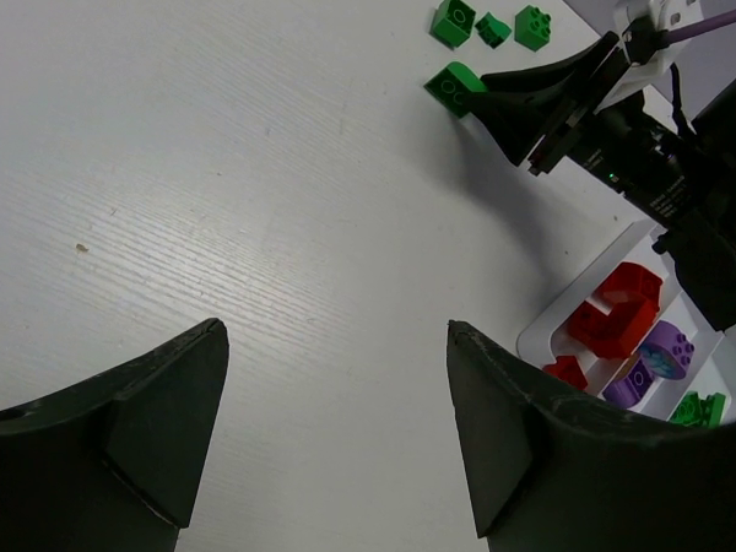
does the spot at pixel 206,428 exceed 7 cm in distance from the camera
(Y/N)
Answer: Y
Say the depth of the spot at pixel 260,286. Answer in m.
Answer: That's 0.341 m.
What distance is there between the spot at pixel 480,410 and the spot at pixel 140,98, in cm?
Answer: 31.5 cm
